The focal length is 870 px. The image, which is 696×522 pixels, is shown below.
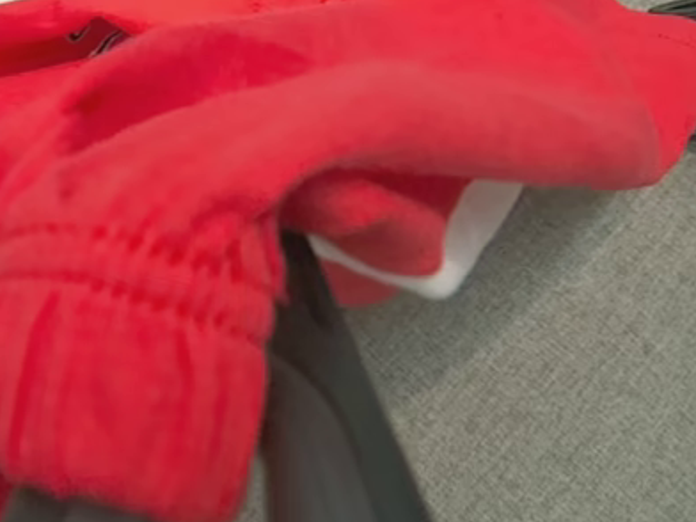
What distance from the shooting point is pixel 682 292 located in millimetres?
280

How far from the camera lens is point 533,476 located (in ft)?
0.83

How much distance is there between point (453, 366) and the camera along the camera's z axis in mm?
256

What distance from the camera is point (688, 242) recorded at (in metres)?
0.29

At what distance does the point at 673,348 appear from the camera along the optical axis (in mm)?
274

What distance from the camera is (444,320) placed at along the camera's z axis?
259mm

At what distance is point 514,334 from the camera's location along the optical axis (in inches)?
10.33

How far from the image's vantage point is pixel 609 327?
0.887 feet

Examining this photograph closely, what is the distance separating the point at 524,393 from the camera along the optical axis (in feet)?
0.85
